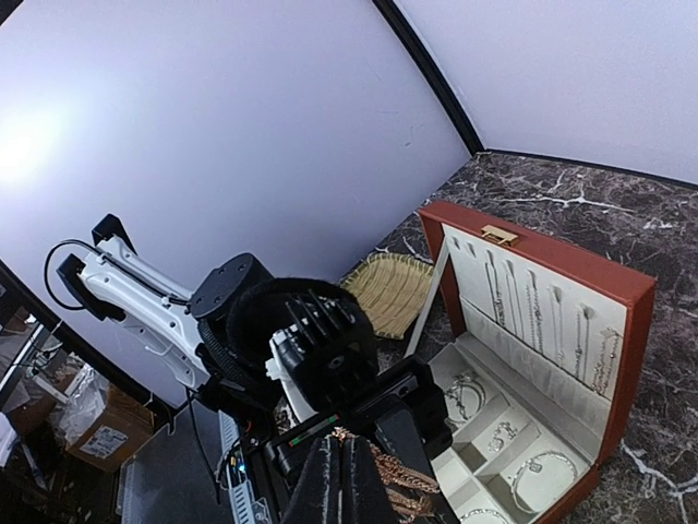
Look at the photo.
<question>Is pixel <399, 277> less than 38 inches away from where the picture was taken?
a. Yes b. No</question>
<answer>a</answer>
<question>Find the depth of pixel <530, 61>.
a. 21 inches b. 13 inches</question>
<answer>a</answer>
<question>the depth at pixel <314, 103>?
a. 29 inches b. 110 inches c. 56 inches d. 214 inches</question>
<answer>a</answer>
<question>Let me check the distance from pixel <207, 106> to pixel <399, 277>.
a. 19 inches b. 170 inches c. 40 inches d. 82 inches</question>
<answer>a</answer>
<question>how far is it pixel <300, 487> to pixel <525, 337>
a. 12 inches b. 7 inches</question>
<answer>a</answer>
